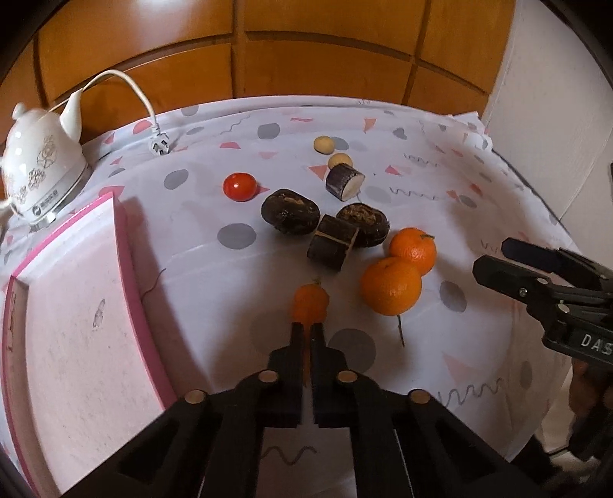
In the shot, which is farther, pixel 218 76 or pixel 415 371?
pixel 218 76

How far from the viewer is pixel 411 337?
0.14 metres

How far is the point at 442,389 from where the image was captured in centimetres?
12.3

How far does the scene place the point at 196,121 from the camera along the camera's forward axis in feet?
1.03

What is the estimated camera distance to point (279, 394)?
0.07 metres

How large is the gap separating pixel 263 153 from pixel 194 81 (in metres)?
0.22

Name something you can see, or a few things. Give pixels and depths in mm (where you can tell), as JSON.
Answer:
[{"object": "small orange carrot", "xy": [309, 303], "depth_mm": 137}, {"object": "red tomato", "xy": [240, 187], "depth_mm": 193}, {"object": "pink-edged tray", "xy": [123, 246], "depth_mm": 146}, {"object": "white electric kettle", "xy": [40, 169]}]

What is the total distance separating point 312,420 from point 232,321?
0.253 feet

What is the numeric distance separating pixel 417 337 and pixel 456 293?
6.4cm

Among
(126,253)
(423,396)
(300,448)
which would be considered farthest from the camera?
(126,253)

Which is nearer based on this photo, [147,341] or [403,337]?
[147,341]

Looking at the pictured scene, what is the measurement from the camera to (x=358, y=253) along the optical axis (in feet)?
0.61

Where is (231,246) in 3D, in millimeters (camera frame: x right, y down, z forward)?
(-56, -16, 175)

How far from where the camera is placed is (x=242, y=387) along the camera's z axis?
0.07 metres

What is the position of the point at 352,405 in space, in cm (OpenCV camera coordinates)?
(1.5, 4.4, 6.4)

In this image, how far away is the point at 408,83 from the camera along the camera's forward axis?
38.6 cm

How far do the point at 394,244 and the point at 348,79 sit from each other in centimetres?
41.1

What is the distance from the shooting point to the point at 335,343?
0.14 metres
